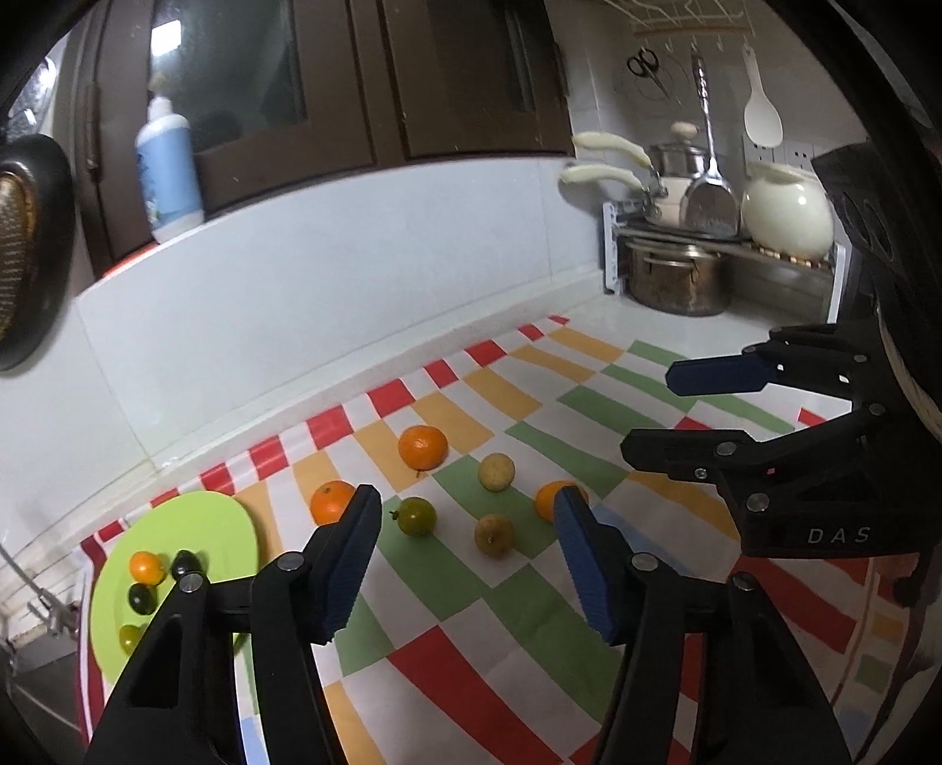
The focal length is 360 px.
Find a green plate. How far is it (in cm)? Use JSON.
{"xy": [211, 524], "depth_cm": 24.8}
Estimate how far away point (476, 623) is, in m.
0.180
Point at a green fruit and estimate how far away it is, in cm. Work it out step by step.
Position in the image: (417, 516)
Edges: (401, 502), (430, 531)
Span in pixels = √((430 - 401)² + (531 - 502)²) = 41 px
Actual span ≈ 2.8 cm
Depth = focal length × actual span / span in pixels = 360 × 2.8 / 41 = 24.6 cm
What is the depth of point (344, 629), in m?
0.182
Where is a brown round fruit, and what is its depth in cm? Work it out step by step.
Position in the image: (495, 529)
Edges: (474, 536), (514, 536)
Span in pixels = 514 - 474 = 40 px
Actual span ≈ 2.5 cm
Depth = focal length × actual span / span in pixels = 360 × 2.5 / 40 = 22.5 cm
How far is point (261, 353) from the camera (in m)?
0.320
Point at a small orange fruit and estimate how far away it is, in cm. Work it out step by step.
Position in the image: (423, 445)
Edges: (398, 448), (448, 448)
Span in pixels = 448 - 398 = 50 px
Actual span ≈ 4.1 cm
Depth = focal length × actual span / span in pixels = 360 × 4.1 / 50 = 29.5 cm
